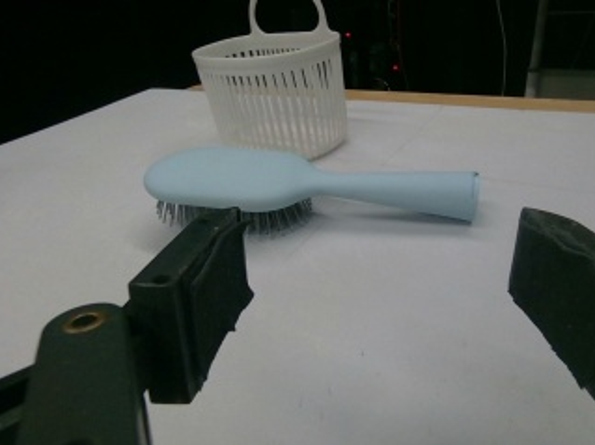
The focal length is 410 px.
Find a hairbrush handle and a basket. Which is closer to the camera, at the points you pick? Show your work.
Hairbrush handle: pixel (429, 192), depth ≈ 24.2 cm
Basket: pixel (271, 77), depth ≈ 30.5 cm
Depths: 24.2 < 30.5
Closer: hairbrush handle
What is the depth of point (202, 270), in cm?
7.5
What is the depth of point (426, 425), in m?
0.151
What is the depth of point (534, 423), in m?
0.147
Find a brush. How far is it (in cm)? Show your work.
Position in the image: (263, 181)
Edge pixels: (144, 178), (474, 214)
Span in the image = √((474 − 144)² + (214 − 178)²) = 332 px
True span ≈ 21.1 cm
Distance from the camera = focal length × true span ÷ span in the image = 410 × 21.1 ÷ 332 = 26.1 cm
